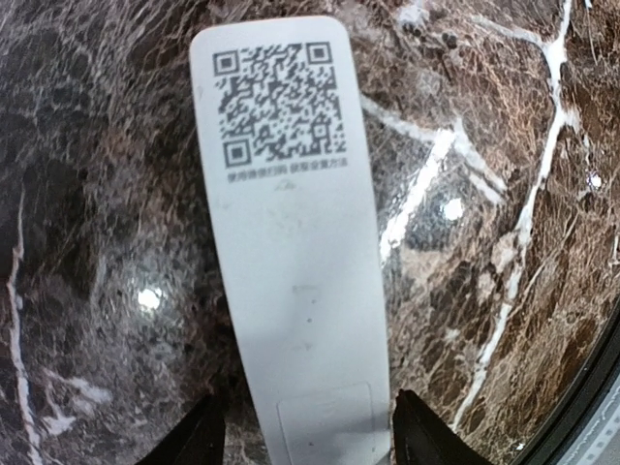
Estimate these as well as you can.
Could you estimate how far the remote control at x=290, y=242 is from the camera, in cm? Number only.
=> 6.9
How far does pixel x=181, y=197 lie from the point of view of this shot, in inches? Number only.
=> 3.3
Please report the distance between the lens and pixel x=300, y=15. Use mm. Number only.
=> 81
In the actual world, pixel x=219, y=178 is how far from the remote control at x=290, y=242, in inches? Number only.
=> 0.8
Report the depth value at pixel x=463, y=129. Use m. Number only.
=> 0.092
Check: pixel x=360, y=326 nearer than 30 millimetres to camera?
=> nope
